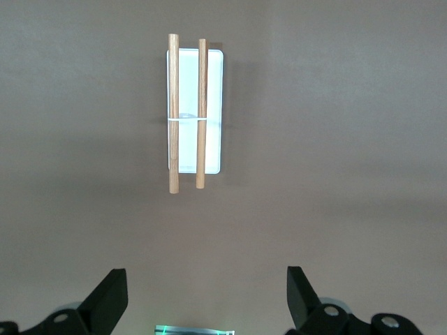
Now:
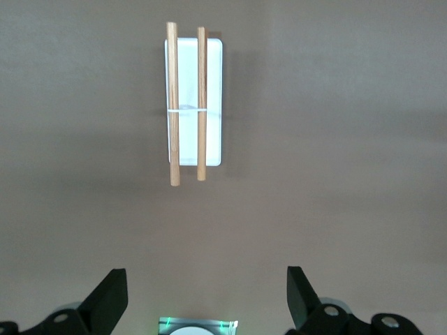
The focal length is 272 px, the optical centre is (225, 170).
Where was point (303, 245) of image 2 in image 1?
[301, 254]
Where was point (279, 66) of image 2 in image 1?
[278, 77]
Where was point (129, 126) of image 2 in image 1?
[130, 133]
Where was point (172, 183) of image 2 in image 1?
[171, 191]
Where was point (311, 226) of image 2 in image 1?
[310, 235]
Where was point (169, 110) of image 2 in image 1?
[169, 119]
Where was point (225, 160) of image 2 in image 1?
[224, 168]
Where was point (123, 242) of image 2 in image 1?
[121, 248]
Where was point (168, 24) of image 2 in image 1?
[170, 35]
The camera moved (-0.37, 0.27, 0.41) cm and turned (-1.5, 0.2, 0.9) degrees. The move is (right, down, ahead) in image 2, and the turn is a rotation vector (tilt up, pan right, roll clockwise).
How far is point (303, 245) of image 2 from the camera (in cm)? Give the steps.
Same point in image 1: (301, 254)
Lens distortion: small
With the camera's turn undone = (301, 254) rotated by (1.5, -0.2, -0.9) degrees = (301, 245)
Shift in x = 301 - 303 = -2 px, too small to triangulate
Depth by eye ≈ 61.3 cm
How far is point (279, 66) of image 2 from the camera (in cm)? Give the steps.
Same point in image 1: (278, 77)
Lens distortion: small
With the camera's turn undone = (278, 77) rotated by (1.5, -0.2, -0.9) degrees = (276, 68)
Shift in x = 276 - 279 = -3 px, too small to triangulate
Depth by eye ≈ 51.0 cm
